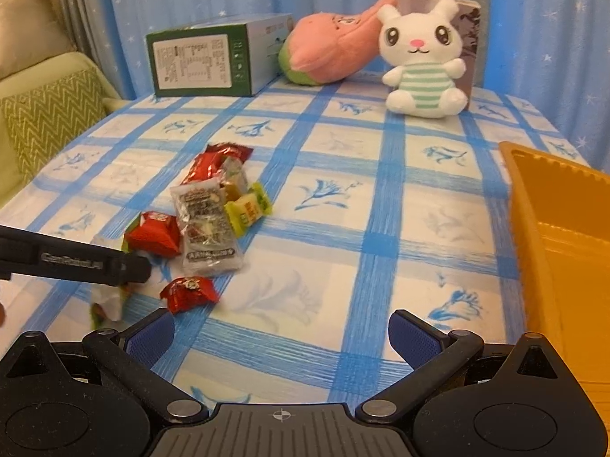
Operator: Which of the green box and the yellow-green candy is the camera farther from? Reply in plain English.
Robot: The green box is the more distant one.
Operator: Sanity check: how long is the small red packet really? Reply in plain English.
Robot: It's about 3.8 cm long.
Operator: Straight-line distance, the yellow-green candy near column 247, row 208 to the pink plush near column 327, row 49? Reply in plain English.
Robot: That's roughly 36.2 cm.
Operator: I'd like to know which is nearer the camera: the small red packet or the white rabbit plush near column 420, row 58. Reply in plain English.
Robot: It looks like the small red packet is nearer.
